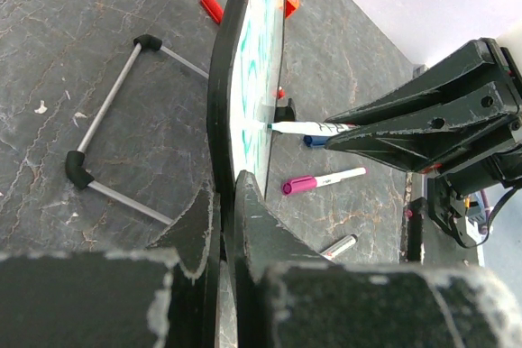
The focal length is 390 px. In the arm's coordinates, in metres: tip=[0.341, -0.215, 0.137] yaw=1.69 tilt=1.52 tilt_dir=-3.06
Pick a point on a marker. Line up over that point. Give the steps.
Marker: at (297, 185)
Where the gripper would land: (118, 269)
Offset right in the picture ≈ 0.151 m
Offset up in the picture ≈ 0.101 m
Picture right, in the arm's axes = (cos(yaw), sin(yaw)) = (cos(1.69), sin(1.69)) = (-0.119, 0.993)
Picture up, in the arm's axes = (-sin(yaw), cos(yaw)) = (-0.993, -0.119)
Move = offset right · picture right + offset up · picture up = 0.151 · (-0.119, 0.993) + 0.101 · (-0.993, -0.119) = (-0.118, 0.138) m
Target = tip + move = (0.341, -0.215) + (-0.118, 0.138) = (0.223, -0.077) m
Length of the move = √((-0.118)² + 0.138²) = 0.182 m
Lined up to begin with (within 0.02 m)? 0.182 ≥ 0.02, so no
